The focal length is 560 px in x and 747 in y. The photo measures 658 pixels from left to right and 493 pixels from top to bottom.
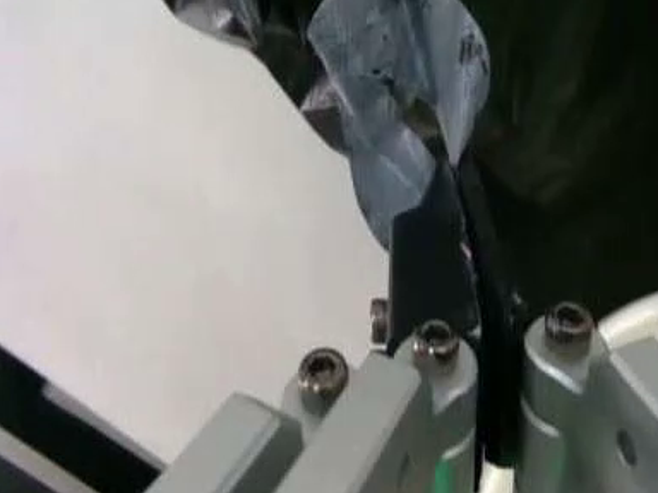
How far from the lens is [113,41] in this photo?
443 millimetres

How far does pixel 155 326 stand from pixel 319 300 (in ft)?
0.702

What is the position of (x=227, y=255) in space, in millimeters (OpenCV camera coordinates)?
(-91, 6, 530)

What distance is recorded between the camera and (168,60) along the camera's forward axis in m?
0.434

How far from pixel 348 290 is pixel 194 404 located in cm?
28.4

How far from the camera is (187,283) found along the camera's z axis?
1.881 ft

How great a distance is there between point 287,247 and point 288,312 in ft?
0.216

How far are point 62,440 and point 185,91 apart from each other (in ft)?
3.344

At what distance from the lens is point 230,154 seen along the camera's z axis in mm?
463

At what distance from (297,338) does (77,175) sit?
0.231 meters

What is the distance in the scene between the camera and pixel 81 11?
1.437ft

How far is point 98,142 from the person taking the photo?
510mm

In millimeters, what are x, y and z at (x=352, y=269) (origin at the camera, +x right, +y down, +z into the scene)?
(21, 14, 483)

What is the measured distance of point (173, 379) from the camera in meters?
0.680

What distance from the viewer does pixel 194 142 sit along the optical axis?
18.48 inches

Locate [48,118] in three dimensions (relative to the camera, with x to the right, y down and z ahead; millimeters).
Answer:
(-242, -85, 516)

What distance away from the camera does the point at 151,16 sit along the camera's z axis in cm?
41.8

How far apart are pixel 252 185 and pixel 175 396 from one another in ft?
1.000
